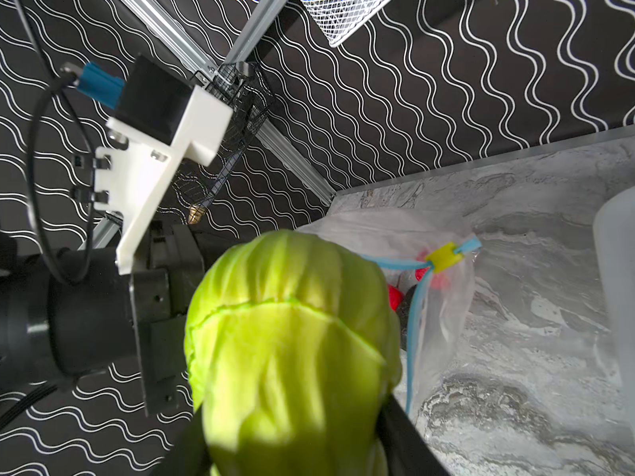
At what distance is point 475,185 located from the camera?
17.80 inches

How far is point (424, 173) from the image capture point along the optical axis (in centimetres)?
57.7

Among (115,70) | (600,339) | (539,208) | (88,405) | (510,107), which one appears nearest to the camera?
(600,339)

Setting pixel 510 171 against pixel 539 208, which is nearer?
pixel 539 208

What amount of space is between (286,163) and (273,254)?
0.686m

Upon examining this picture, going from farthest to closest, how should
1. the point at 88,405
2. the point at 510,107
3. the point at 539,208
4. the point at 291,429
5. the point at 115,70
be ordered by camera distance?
the point at 115,70 → the point at 88,405 → the point at 510,107 → the point at 539,208 → the point at 291,429

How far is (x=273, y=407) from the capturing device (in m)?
0.063

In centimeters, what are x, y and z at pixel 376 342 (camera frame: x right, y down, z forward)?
(1.6, 2.7, 7.6)

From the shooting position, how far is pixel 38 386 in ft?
0.384

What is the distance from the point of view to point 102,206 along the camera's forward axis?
4.89 inches

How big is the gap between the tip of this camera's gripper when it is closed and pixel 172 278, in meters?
0.065

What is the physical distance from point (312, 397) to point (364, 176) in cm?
66.4

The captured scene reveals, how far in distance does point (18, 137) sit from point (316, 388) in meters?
0.616

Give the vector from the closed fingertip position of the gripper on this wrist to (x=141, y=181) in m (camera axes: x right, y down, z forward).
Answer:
(-0.080, -0.075, 0.030)

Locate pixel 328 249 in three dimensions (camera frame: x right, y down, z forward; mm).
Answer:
(3, 3, 84)

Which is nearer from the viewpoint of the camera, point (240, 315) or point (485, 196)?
point (240, 315)

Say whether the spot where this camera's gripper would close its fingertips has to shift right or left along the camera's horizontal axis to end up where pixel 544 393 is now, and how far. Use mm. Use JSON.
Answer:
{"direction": "right", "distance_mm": 224}

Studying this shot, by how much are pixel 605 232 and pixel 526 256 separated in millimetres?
135

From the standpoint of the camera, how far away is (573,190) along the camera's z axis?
0.351 m

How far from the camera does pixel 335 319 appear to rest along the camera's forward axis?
0.071 m

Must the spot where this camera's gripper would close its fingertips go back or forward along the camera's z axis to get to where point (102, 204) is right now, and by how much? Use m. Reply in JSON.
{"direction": "forward", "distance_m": 0.029}

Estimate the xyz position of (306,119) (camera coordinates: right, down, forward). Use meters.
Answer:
(-0.028, -0.261, 0.615)

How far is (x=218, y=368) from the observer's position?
6.8 centimetres

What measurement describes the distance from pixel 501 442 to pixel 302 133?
24.28 inches

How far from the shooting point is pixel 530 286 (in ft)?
1.075

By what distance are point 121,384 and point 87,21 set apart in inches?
25.47

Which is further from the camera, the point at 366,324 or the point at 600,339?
the point at 600,339
